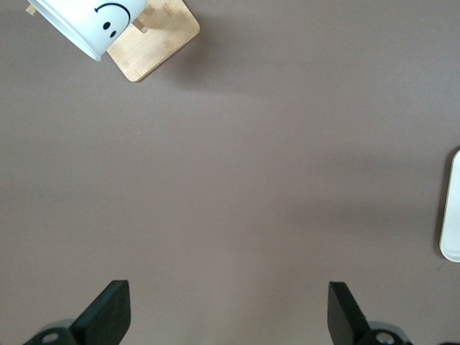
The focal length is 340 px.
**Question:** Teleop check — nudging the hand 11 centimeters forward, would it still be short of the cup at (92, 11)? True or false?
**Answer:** True

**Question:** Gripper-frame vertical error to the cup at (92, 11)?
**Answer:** 20.2 centimeters up

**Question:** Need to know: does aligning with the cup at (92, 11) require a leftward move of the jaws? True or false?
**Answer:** True

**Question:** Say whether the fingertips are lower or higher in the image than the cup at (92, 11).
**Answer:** Lower

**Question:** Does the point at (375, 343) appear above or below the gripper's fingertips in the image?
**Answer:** Below

